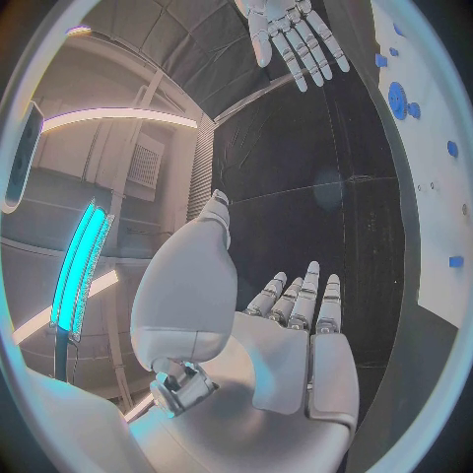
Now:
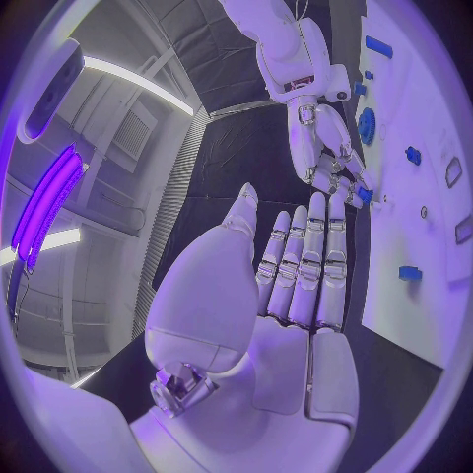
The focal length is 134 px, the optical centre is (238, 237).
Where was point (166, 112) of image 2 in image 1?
[170, 134]
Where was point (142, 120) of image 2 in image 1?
[150, 149]
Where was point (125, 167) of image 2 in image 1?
[145, 198]
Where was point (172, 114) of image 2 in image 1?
[177, 133]
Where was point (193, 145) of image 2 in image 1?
[205, 155]
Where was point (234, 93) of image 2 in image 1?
[233, 90]
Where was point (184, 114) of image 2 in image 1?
[188, 129]
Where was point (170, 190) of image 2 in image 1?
[194, 206]
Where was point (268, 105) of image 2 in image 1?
[271, 90]
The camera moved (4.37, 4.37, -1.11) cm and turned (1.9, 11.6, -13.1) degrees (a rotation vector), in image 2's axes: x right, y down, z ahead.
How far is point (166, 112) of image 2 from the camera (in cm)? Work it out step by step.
In image 1: (170, 134)
Lens distortion: too large to triangulate
Depth ≈ 163.0 cm
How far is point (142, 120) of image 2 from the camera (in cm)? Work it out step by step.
In image 1: (150, 149)
Lens distortion: too large to triangulate
Depth ≈ 131.8 cm
